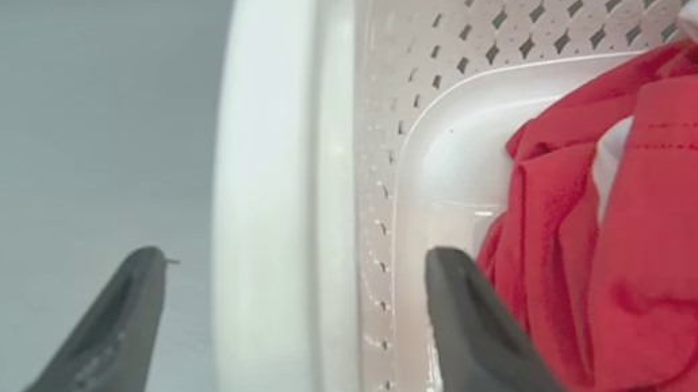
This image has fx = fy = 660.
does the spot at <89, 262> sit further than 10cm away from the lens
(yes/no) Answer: yes
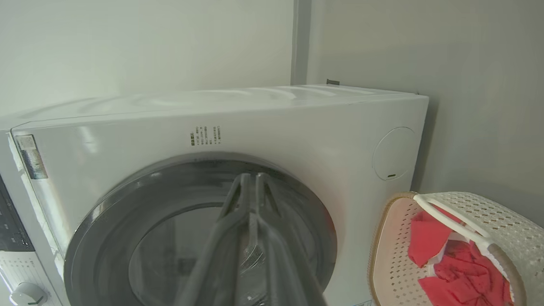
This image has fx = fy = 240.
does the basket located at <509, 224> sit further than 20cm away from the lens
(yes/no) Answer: yes
